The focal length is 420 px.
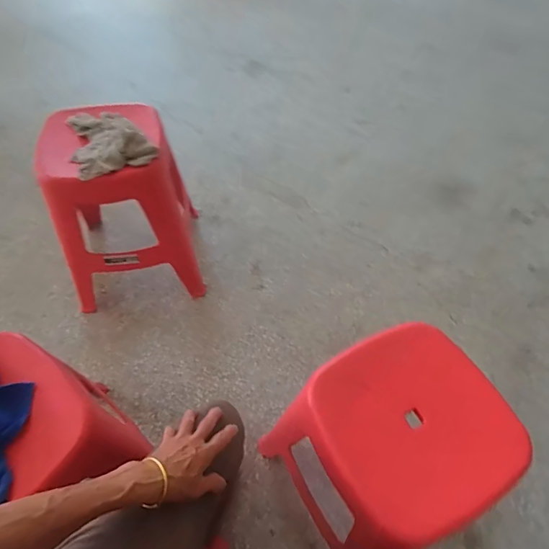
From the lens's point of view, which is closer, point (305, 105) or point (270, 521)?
point (270, 521)

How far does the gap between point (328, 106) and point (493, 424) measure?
1.869 meters

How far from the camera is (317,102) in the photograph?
2174 mm

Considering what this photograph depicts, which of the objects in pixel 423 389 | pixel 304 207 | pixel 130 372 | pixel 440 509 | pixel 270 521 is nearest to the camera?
pixel 440 509

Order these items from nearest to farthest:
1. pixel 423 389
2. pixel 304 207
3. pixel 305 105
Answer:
pixel 423 389 < pixel 304 207 < pixel 305 105

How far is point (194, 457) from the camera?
1.837ft

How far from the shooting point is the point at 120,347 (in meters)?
1.263

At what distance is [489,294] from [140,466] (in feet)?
4.136

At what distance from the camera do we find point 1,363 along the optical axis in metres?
0.696

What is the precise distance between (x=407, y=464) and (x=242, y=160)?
1.564 metres

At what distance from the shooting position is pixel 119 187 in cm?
102.2

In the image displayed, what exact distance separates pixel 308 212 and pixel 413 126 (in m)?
0.957

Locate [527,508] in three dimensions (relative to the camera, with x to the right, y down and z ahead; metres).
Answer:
(0.645, 0.598, 1.070)

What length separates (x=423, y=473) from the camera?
2.078ft

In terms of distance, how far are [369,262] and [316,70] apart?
53.60 inches

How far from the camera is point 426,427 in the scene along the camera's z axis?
66.6 centimetres

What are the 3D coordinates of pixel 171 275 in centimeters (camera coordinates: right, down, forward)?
(-34.1, 0.4, 139.0)

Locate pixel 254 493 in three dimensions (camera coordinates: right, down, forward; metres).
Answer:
(-0.049, 0.538, 1.030)

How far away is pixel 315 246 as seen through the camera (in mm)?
1539

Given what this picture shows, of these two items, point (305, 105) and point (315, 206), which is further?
point (305, 105)

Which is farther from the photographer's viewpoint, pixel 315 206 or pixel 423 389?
pixel 315 206

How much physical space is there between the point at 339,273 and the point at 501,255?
0.616 m

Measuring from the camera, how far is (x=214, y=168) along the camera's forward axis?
1.937 meters
